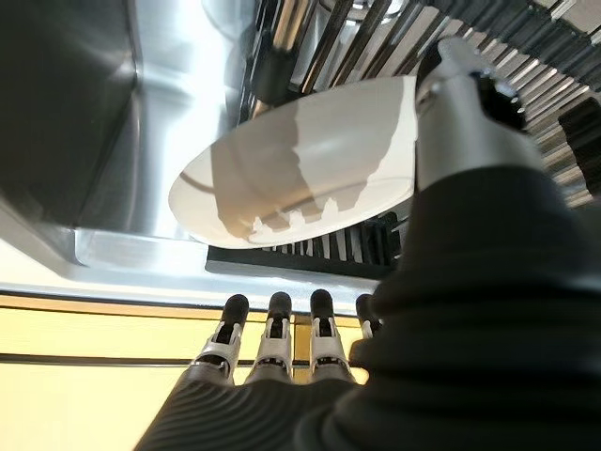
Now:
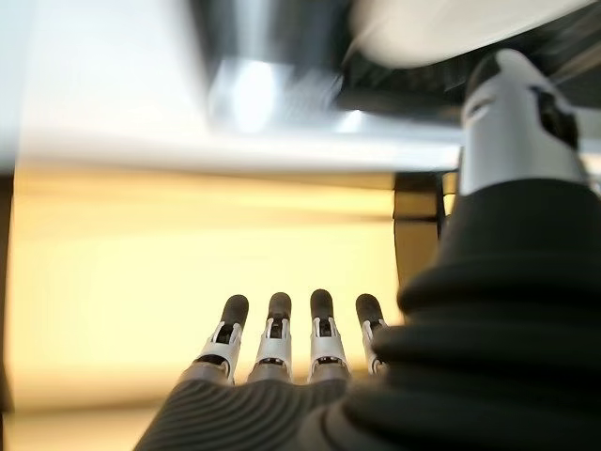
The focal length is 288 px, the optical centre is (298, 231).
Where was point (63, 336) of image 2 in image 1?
out of view
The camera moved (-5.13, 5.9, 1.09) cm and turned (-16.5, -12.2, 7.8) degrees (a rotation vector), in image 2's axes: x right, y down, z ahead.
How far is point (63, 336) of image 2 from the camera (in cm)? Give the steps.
Same point in image 1: out of view, so can't triangulate
Estimated depth ≈ 32.7 cm
